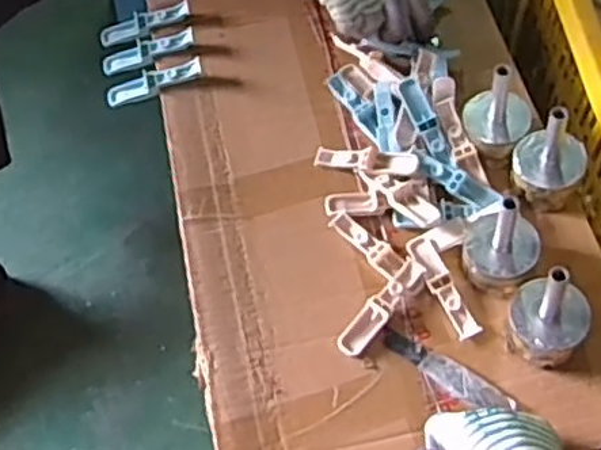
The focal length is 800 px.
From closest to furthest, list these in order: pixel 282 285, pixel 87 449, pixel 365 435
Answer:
pixel 365 435 < pixel 282 285 < pixel 87 449

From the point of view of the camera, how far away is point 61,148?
1169mm

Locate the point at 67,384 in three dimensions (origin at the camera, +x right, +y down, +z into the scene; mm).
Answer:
(-284, 194, 979)

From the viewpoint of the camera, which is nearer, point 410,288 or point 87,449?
point 410,288

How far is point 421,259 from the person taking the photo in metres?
0.681

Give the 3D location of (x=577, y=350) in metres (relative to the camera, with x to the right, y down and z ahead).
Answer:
(0.218, 0.099, 0.618)

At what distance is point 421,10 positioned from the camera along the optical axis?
30.11 inches

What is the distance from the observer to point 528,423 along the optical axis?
21.69 inches

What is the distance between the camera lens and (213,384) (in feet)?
2.084

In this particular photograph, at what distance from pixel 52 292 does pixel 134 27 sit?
38.2 cm

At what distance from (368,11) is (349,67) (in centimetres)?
6.2

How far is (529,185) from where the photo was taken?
0.685 m

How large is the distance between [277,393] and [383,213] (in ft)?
0.618

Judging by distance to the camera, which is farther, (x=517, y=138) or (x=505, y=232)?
(x=517, y=138)

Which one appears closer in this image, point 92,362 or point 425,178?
point 425,178

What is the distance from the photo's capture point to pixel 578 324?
1.998ft

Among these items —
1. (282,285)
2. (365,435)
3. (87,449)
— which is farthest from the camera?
(87,449)

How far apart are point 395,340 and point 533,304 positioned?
4.58 inches

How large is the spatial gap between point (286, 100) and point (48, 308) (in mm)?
450

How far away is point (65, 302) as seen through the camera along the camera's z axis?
1025 millimetres

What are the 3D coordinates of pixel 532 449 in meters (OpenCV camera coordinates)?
(0.155, 0.150, 0.525)

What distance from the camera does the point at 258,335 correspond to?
0.659m

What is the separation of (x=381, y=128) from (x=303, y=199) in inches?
3.98
